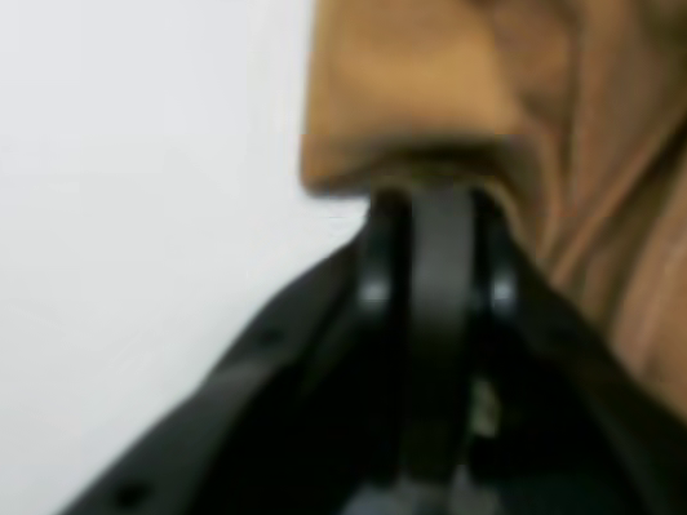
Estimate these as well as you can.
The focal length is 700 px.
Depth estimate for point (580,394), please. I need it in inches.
That's 2.9 in.
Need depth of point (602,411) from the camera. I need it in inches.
Around 2.8 in.
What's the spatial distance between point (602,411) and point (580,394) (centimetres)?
About 0.3 cm.
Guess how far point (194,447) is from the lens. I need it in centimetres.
7.0 cm or so.
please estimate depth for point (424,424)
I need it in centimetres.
It's about 9.8 cm away.
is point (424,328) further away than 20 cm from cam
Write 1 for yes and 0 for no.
0
